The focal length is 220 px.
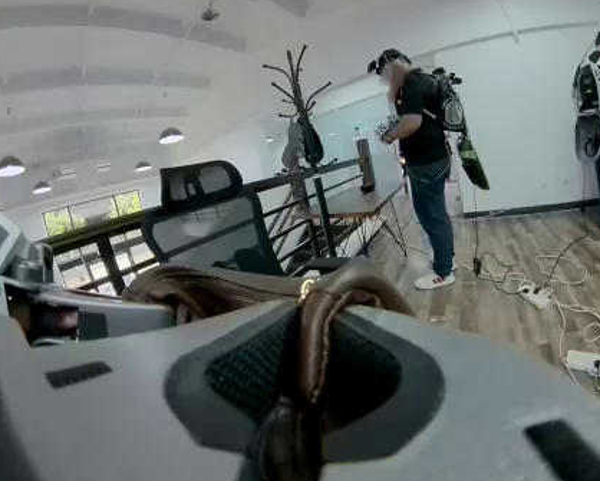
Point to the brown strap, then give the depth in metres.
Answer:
(313, 372), 0.111 metres

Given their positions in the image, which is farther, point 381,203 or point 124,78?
point 124,78

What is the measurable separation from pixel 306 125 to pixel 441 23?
102.02 inches

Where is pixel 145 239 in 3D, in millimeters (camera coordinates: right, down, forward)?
(-500, 13, 628)

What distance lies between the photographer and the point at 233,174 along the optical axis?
885 millimetres

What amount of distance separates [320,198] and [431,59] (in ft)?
8.430

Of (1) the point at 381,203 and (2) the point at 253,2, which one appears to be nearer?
(1) the point at 381,203

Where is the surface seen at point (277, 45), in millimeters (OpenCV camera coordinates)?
(-433, -3417, 2859)

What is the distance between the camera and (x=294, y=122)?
3.601 feet

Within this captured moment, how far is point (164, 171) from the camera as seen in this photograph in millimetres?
673

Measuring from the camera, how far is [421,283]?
1.514 metres

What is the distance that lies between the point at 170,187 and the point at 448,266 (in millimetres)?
1735

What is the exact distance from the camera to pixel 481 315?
1071 mm

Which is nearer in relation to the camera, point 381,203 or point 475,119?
point 381,203

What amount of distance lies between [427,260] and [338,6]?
3.698 m

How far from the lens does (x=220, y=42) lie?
2.704 m

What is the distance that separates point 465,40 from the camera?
1453mm

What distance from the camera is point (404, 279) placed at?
67.45 inches
